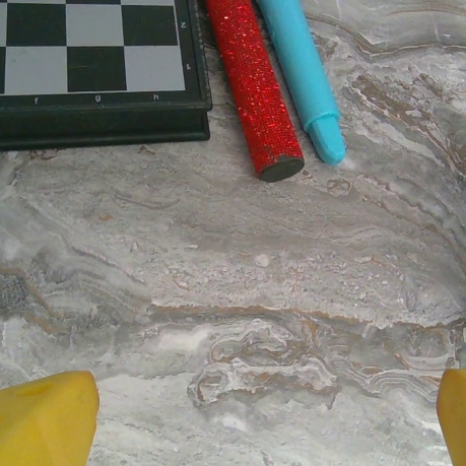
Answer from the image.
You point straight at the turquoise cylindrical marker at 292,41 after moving 0.022m to the right and 0.082m up.
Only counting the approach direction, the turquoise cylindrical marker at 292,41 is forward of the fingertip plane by 0.308m.
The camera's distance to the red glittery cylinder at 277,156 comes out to 0.294m.
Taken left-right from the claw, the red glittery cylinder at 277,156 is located 0.008m to the right.
